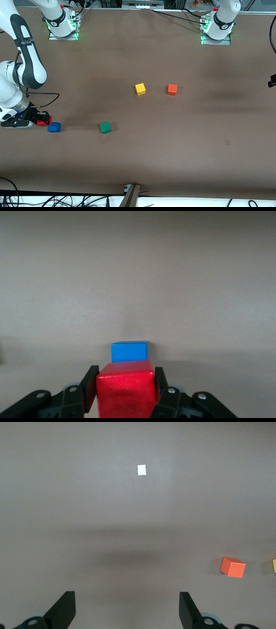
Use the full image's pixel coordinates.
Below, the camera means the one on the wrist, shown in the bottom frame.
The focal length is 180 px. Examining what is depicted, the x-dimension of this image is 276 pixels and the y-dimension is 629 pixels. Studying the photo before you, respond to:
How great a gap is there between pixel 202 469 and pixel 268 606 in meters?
0.551

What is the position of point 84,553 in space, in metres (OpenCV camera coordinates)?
(-0.171, 0.090, 0.562)

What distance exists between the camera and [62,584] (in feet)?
1.893

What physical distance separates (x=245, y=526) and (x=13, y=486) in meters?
0.727

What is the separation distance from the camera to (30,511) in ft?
1.744

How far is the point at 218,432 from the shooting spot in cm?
51.6

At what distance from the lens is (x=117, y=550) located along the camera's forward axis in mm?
566

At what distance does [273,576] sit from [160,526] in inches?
17.51

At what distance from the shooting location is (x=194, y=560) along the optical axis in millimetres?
584

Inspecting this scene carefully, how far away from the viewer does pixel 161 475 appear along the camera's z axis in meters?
0.531

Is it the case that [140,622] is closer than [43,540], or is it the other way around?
[43,540]

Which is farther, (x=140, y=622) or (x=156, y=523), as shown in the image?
(x=140, y=622)

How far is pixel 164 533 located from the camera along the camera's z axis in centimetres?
56.2

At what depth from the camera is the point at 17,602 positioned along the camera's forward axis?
1.903 ft

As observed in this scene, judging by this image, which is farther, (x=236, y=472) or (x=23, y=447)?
(x=236, y=472)

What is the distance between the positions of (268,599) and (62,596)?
0.749 meters

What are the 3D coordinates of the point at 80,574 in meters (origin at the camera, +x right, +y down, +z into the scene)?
(-0.188, 0.160, 0.574)
